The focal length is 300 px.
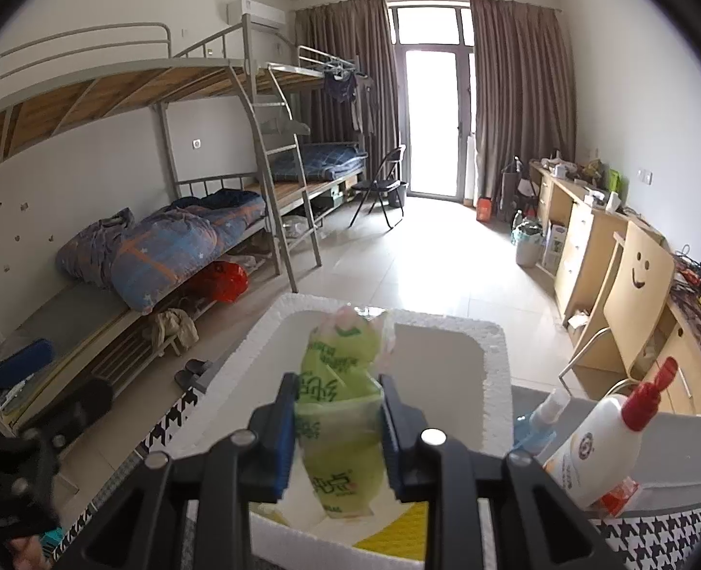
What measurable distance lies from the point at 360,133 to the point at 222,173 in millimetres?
1575

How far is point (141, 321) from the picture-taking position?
53.66 inches

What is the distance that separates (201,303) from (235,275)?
26.5cm

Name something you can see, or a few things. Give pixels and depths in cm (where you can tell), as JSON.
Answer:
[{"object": "open white foam box", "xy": [496, 363], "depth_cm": 16.1}, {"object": "green tissue pack", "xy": [337, 402], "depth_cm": 9.5}, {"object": "blue spray bottle", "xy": [541, 419], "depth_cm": 17.9}, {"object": "red cap", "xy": [641, 406]}]

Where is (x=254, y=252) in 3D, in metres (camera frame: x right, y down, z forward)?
(-0.737, -0.257, 2.208)

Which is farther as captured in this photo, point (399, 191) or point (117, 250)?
point (399, 191)

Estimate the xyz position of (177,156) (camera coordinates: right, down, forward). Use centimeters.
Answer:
(-143.6, -111.2, 201.9)

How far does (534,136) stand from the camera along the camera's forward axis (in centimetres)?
254.6

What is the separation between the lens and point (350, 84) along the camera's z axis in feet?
7.47

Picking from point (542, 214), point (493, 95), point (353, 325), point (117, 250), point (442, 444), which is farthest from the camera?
point (493, 95)

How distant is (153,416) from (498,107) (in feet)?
12.81

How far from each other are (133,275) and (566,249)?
7.597ft

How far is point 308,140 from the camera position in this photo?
355.9cm

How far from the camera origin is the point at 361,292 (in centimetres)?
188.6

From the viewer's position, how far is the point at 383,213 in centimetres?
281.2

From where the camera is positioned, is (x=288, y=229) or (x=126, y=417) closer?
(x=126, y=417)

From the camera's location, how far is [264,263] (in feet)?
7.31

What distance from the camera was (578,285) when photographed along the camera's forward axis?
1.32 m
